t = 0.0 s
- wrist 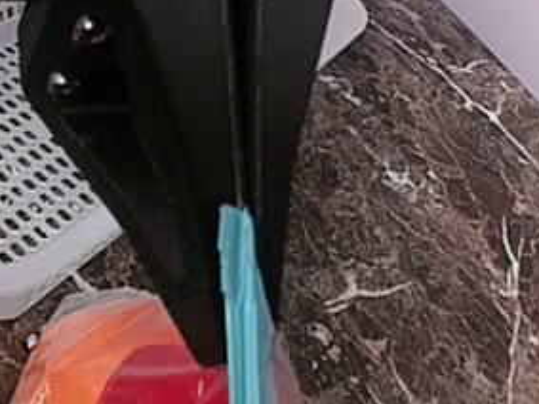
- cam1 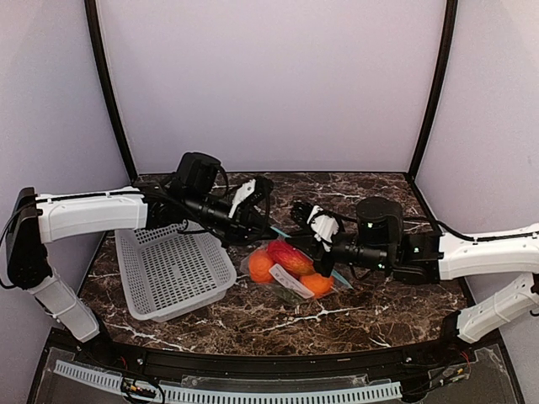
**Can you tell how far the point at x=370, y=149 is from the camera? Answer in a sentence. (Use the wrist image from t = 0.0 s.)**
I'd estimate 50.9cm.

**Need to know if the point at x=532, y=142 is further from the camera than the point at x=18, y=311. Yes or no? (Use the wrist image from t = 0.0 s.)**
Yes.

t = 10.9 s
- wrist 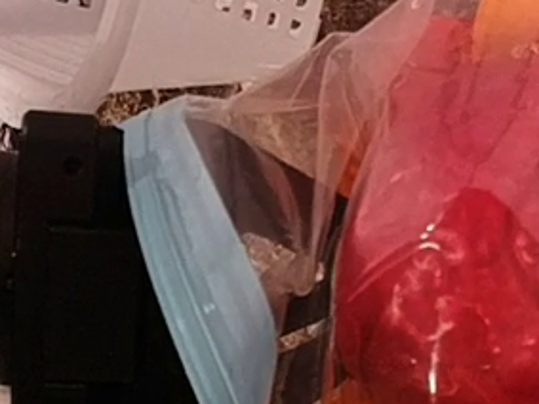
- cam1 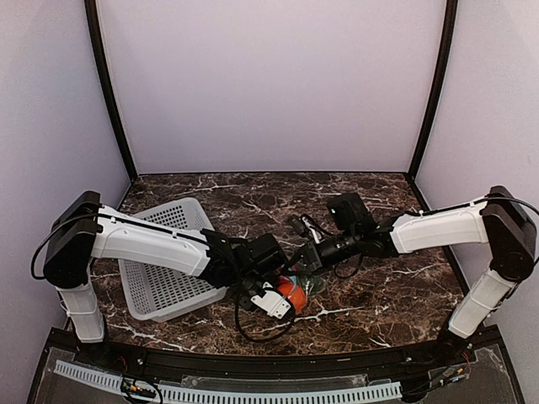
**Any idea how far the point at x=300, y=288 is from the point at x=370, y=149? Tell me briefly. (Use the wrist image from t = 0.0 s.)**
Roughly 15.4cm.

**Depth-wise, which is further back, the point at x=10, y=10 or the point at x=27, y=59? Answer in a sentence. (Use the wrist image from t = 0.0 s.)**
The point at x=10, y=10 is further away.

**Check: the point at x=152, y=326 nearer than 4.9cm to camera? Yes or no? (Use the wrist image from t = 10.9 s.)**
No.

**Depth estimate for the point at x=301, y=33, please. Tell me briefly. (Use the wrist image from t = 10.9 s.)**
23.8cm.

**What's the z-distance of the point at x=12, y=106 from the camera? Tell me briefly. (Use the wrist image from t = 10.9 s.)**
Approximately 22.0cm.

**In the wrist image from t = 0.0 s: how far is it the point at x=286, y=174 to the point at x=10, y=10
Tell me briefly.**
~43.3cm

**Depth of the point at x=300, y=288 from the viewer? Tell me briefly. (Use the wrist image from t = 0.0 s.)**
Roughly 40.3cm.

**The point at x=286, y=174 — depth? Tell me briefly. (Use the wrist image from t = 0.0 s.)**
About 10.7cm.

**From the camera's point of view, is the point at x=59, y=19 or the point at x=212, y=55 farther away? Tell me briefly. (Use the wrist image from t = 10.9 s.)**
Looks like the point at x=59, y=19.

